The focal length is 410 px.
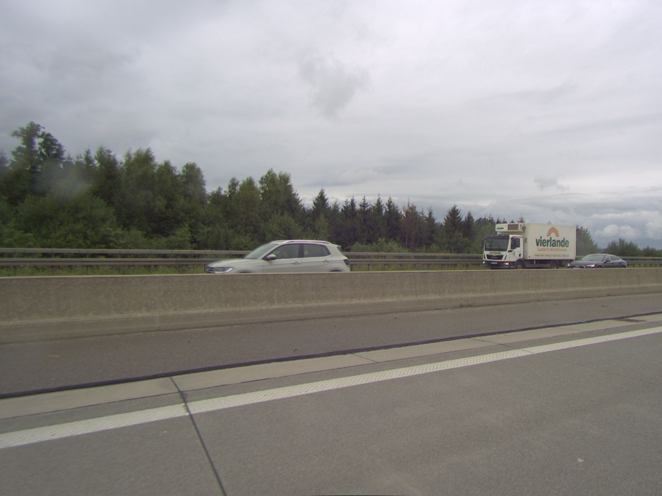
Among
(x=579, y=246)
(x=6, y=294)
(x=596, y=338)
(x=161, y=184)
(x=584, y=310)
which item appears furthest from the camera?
(x=161, y=184)

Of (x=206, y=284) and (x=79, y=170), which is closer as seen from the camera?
(x=206, y=284)

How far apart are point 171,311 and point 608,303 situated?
37.1ft

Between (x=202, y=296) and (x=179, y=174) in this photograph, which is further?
(x=179, y=174)

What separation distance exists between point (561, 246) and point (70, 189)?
41.8 m

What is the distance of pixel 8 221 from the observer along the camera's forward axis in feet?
114

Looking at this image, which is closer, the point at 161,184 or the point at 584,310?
the point at 584,310

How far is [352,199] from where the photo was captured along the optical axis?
65.7 meters

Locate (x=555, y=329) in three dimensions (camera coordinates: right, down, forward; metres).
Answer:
(4.38, 1.54, 7.65)

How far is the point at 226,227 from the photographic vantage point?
45263 mm

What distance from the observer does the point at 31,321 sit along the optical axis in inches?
246

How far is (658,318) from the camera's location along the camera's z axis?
9067mm

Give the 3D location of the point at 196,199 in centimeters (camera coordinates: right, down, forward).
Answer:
(-1750, -619, 5484)

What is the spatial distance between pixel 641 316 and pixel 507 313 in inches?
134

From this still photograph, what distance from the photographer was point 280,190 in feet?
177

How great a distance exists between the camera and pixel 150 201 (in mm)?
46606

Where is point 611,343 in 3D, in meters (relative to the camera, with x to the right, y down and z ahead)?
(4.65, 1.53, 6.44)

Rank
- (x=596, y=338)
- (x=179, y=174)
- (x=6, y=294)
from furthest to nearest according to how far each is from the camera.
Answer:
1. (x=179, y=174)
2. (x=596, y=338)
3. (x=6, y=294)

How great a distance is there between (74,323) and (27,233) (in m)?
35.1

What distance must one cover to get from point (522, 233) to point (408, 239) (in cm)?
4112

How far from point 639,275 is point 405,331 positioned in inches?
500

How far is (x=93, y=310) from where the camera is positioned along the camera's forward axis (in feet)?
21.7

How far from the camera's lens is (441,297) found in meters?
9.85
